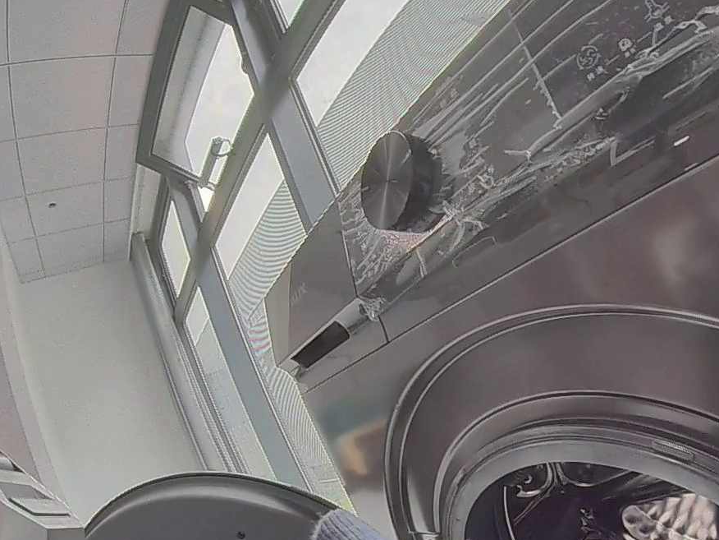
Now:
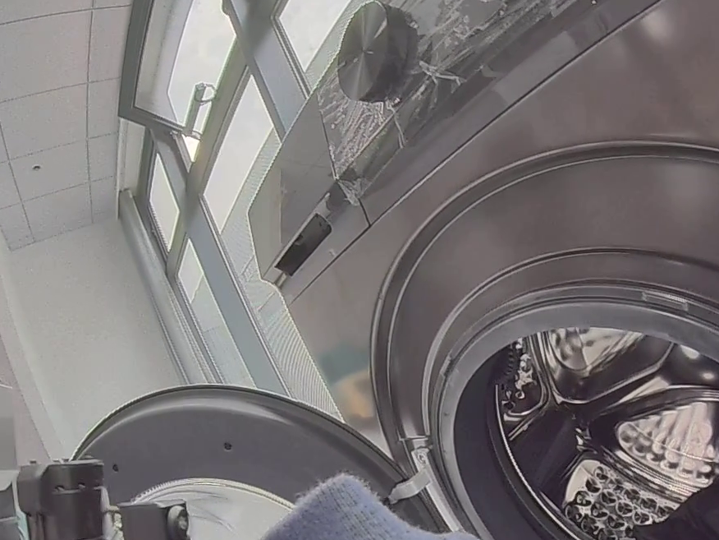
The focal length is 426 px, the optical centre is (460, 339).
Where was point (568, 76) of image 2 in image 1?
[587, 238]
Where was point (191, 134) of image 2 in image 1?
[206, 185]
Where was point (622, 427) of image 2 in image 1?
[627, 510]
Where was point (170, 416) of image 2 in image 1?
[185, 502]
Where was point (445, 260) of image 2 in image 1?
[460, 383]
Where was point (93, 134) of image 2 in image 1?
[110, 177]
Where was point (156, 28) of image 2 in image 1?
[177, 79]
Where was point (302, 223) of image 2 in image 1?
[320, 327]
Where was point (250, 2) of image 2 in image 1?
[269, 63]
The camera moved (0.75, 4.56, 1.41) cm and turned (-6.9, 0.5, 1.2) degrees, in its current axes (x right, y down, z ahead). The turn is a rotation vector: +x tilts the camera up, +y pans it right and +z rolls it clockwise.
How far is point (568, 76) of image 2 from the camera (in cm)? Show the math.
Same point in image 1: (587, 238)
Lens distortion: too large to triangulate
Depth ≈ 16.5 cm
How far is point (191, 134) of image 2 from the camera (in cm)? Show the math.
Same point in image 1: (206, 185)
Lens distortion: too large to triangulate
Depth ≈ 219.8 cm
